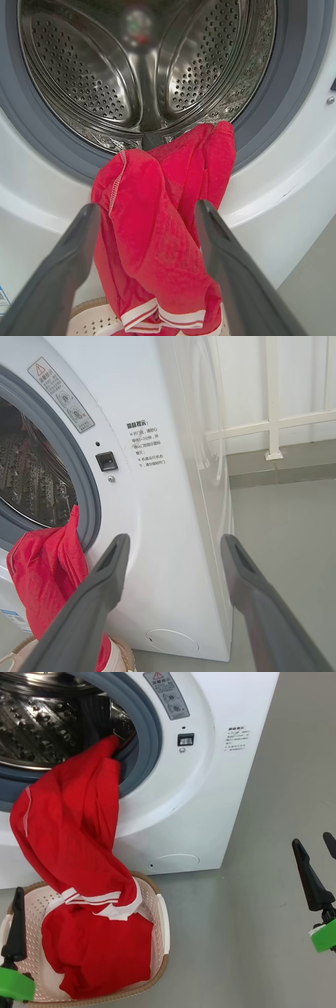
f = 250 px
0.6 m: is pixel (x=3, y=265) farther than that from the camera? Return a boolean. Answer: False
Depth reading at the steel drum seen at (x=135, y=65)? No need to be exact. Answer: It's roughly 0.51 m from the lens.
dist the steel drum seen at (x=135, y=65) to the hanging clothes seen at (x=145, y=251)? No need to be exact. Answer: It's about 0.40 m.
